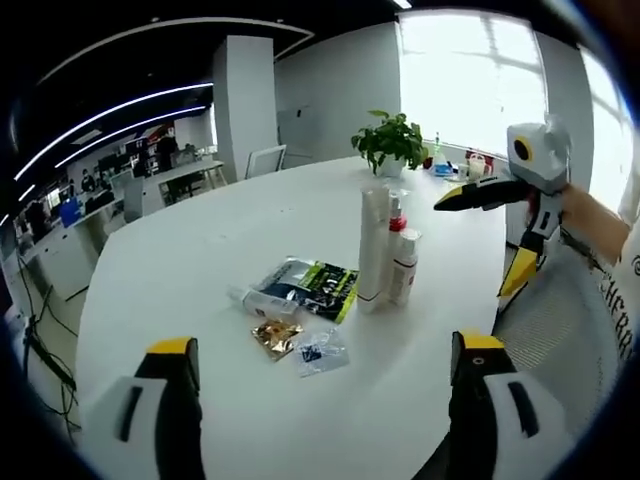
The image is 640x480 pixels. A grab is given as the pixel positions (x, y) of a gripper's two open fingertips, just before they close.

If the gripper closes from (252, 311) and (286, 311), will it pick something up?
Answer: No

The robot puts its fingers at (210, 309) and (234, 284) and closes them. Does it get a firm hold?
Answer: No

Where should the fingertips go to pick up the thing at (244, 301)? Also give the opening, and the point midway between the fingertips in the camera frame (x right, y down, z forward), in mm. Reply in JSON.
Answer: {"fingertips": [[240, 321], [262, 292]], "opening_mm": 67, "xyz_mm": [-113, 103, 303]}

